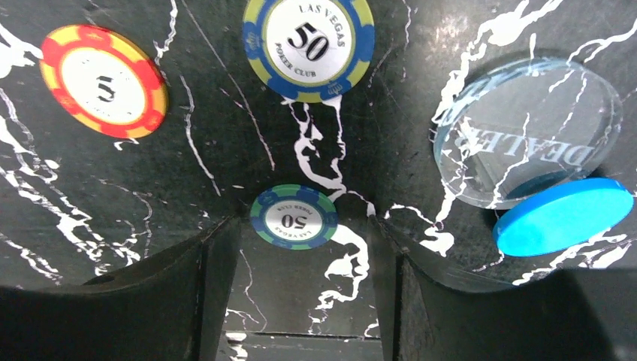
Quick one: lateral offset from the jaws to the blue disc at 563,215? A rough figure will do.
10 cm right
